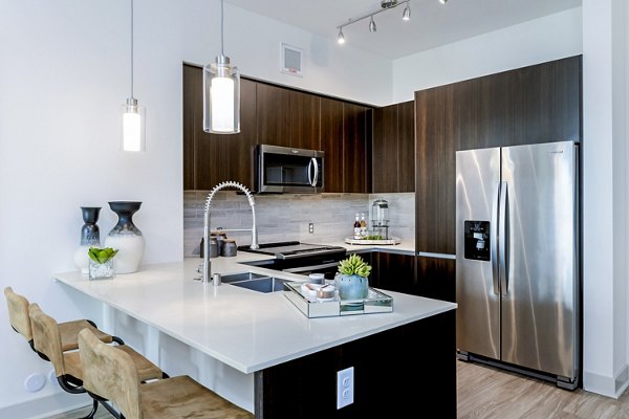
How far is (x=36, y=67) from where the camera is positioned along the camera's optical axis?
259 centimetres

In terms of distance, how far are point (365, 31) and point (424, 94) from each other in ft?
2.82

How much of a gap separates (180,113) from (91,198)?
2.81 ft

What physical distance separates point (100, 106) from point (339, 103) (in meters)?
2.24

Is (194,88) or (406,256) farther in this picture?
(406,256)

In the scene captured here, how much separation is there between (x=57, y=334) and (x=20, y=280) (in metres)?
1.07

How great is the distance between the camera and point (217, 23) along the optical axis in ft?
11.2

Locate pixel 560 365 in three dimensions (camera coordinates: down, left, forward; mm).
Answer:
(1040, -1642, 2971)

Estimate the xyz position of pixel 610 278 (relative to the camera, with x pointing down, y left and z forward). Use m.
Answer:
(0.44, -1.90, 2.85)

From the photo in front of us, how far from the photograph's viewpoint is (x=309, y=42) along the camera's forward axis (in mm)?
4082

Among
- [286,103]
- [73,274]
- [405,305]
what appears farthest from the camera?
[286,103]

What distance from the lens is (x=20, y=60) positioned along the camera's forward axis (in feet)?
8.32

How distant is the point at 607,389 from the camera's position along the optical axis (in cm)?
287

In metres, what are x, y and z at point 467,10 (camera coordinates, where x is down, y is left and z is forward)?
(-1.64, -1.26, 3.67)

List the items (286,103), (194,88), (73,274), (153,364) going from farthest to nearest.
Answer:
(286,103)
(194,88)
(73,274)
(153,364)

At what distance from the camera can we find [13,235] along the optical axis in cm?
252

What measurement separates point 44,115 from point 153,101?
0.68m

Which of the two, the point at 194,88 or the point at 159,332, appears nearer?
the point at 159,332

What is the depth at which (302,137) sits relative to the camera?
400 cm

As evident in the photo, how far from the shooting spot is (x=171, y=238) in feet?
10.4

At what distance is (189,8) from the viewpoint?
3254mm

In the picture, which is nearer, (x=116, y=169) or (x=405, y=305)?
(x=405, y=305)

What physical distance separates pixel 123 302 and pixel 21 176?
48.1 inches
